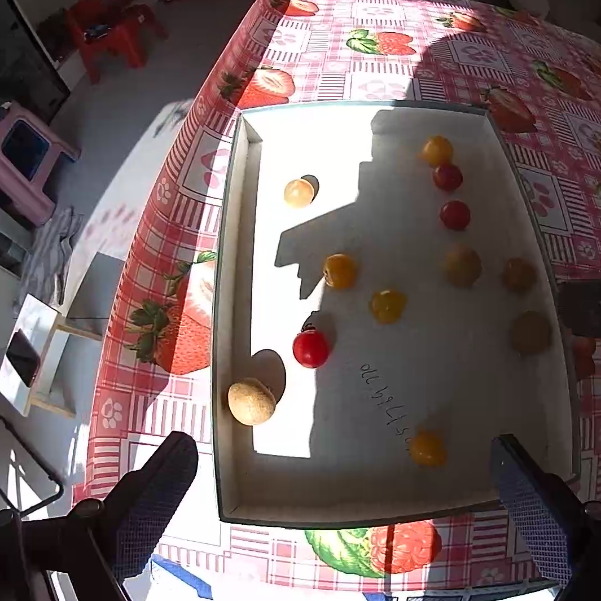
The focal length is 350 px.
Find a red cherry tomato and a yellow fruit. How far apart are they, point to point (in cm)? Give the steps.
Red cherry tomato: pixel (310, 345), depth: about 19.8 cm
Yellow fruit: pixel (341, 268), depth: about 20.9 cm
Offset across the image: about 4.9 cm
Depth offset = 20.9 - 19.8 = 1.1 cm
Straight-line distance = sqrt(offset across the image^2 + depth offset^2) = sqrt(4.9^2 + 1.1^2) = 5.0 cm
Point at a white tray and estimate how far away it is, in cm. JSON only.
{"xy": [329, 462], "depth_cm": 19.6}
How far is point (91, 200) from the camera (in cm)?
94.8
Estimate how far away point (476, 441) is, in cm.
19.7
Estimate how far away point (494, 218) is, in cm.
23.8
